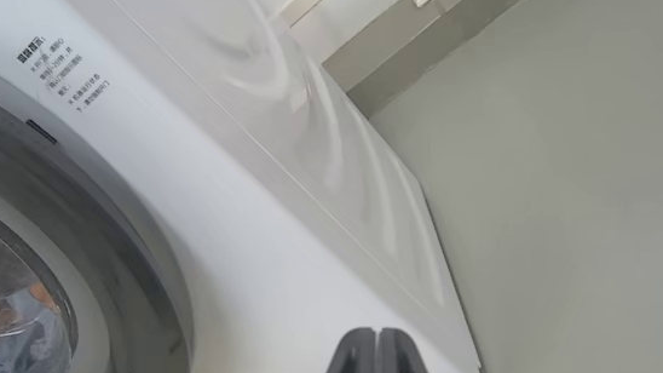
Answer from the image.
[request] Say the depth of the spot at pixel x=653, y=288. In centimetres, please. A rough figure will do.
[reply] 50
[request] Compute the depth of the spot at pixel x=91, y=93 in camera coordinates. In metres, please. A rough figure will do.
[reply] 0.36
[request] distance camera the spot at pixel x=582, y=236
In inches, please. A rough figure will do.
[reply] 23
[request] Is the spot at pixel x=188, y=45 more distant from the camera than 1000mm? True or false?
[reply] False
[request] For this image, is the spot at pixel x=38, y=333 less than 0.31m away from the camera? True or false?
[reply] False
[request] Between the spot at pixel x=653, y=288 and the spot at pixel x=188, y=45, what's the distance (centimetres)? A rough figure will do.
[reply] 43
